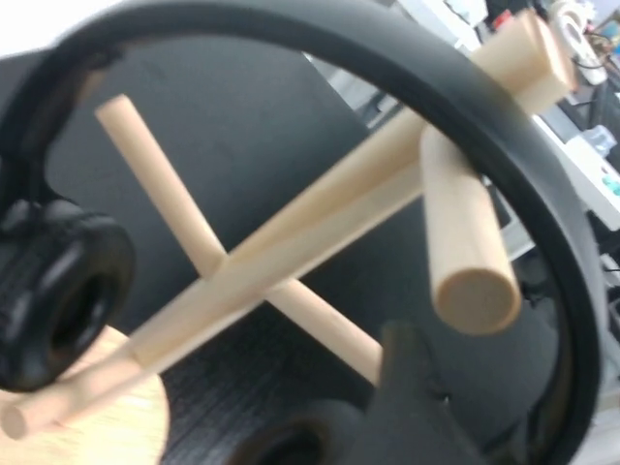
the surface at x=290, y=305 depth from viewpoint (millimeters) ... 199
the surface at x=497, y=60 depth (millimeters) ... 124
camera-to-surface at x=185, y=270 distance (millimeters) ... 438
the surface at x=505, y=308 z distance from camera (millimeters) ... 85
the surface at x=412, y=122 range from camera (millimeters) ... 145
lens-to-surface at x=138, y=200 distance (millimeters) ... 456
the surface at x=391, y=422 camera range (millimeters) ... 81
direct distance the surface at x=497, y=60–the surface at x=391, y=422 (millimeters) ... 81
